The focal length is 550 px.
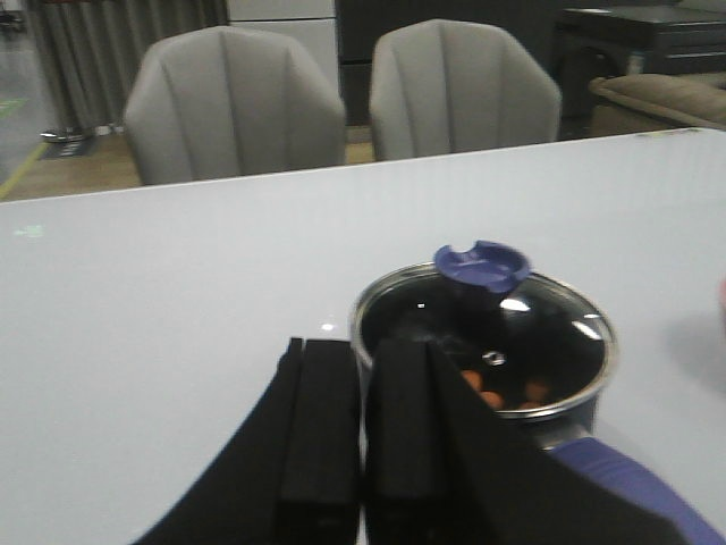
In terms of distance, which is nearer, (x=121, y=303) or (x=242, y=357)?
(x=242, y=357)

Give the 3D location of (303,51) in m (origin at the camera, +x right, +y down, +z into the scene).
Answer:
(-0.141, -0.454, 1.297)

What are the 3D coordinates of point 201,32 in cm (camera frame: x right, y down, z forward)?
(-37.4, -49.4, 129.0)

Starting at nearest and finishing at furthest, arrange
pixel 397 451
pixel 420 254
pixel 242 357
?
pixel 397 451 → pixel 242 357 → pixel 420 254

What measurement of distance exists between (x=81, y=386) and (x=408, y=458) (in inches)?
17.92

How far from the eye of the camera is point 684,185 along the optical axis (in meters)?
0.82

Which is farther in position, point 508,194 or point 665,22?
point 665,22

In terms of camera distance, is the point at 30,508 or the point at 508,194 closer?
the point at 30,508

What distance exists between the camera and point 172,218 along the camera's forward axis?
75.6cm

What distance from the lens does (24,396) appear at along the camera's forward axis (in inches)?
17.73

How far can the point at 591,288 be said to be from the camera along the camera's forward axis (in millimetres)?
572

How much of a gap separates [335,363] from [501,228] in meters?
0.64

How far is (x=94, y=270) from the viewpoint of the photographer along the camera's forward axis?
631 millimetres

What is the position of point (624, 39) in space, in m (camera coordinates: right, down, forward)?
(0.903, -0.720, 1.945)

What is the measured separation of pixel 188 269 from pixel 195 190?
25.3cm

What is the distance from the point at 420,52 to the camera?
1345mm

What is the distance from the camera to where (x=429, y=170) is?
0.91 metres

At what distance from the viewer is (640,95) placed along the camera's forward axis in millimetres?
1673

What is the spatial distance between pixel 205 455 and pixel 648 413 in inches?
12.73

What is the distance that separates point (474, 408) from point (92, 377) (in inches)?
18.21

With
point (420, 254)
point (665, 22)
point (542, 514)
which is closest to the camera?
point (542, 514)

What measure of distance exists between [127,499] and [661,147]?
0.98 m

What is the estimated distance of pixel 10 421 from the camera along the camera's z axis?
1.399 ft
